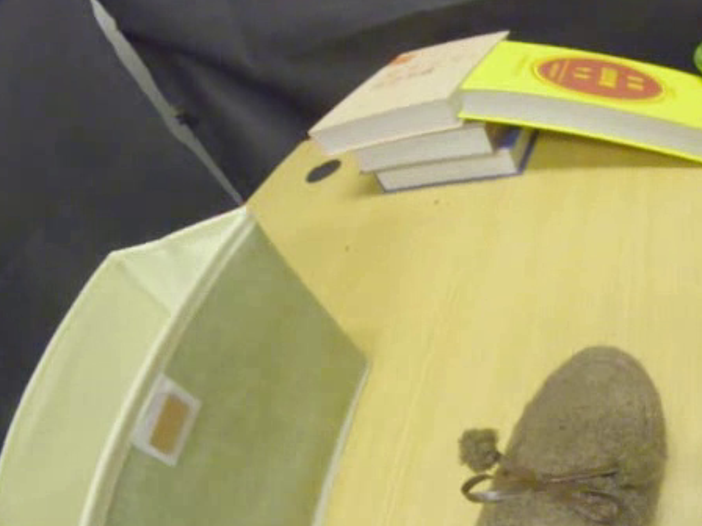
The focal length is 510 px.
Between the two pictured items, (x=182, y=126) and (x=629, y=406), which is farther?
(x=182, y=126)

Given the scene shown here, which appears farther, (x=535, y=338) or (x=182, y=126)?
(x=182, y=126)

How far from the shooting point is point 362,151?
57.6 cm

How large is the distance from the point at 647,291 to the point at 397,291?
0.220m

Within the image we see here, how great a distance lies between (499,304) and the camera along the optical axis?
394mm

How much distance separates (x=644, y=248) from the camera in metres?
0.370

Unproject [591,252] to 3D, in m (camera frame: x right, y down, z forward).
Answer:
(0.194, -0.015, 0.393)

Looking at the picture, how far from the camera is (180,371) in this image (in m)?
0.267

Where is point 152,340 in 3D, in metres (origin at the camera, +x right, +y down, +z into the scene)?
(-0.187, 0.064, 0.448)

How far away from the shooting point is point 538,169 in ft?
1.754

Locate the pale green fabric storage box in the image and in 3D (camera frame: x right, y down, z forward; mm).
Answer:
[171,443], at (-103, 97, 251)

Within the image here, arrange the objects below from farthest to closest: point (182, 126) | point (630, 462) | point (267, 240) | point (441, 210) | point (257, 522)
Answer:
point (182, 126), point (441, 210), point (267, 240), point (257, 522), point (630, 462)

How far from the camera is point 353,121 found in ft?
1.785

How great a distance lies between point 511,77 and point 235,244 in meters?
0.351

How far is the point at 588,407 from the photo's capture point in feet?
0.702

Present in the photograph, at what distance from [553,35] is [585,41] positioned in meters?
0.047

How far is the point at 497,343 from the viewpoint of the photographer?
36.2 cm

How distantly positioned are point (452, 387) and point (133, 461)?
22.6 centimetres
